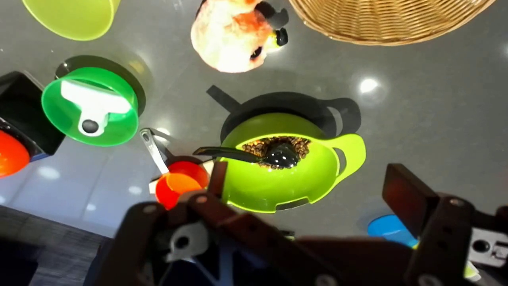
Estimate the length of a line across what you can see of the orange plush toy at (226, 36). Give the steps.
Real size: about 10.4 cm
Edge pixels: (191, 36), (287, 36)
Size in pixels = 287 - 191 = 96 px
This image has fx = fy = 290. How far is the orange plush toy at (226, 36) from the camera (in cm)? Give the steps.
Distance from the camera = focal length * real size / size in pixels = 290 * 10.4 / 96 = 31.4 cm
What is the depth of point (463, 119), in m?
0.48
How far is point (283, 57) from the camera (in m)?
0.39
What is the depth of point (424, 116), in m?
0.47
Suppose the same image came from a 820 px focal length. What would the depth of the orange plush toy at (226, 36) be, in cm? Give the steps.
Distance from the camera = focal length * real size / size in pixels = 820 * 10.4 / 96 = 88.8 cm
